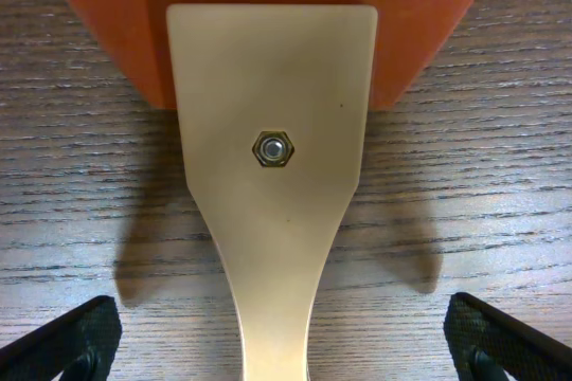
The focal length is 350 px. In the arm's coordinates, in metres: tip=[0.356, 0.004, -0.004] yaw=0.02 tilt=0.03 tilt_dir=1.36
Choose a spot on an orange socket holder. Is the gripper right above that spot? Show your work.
Orange socket holder: pixel (416, 21)
Where the gripper would land: (281, 313)
Gap right in the picture ≈ 0.022 m
Gap up in the picture ≈ 0.073 m
Picture right, in the arm's axes = (cos(yaw), sin(yaw)) = (cos(0.02), sin(0.02)) = (1.000, 0.020)
Picture up, in the arm's axes = (-sin(yaw), cos(yaw)) = (-0.020, 1.000)
Move = gap right × picture right + gap up × picture up = 0.022 × (1.000, 0.020) + 0.073 × (-0.020, 1.000) = (0.021, 0.073) m
Target = tip + move = (0.356, 0.004) + (0.021, 0.073) = (0.377, 0.077) m
Distance to move = √(0.021² + 0.073²) = 0.076 m
Lined up (within 0.02 m)? 0.076 ≥ 0.02, so no
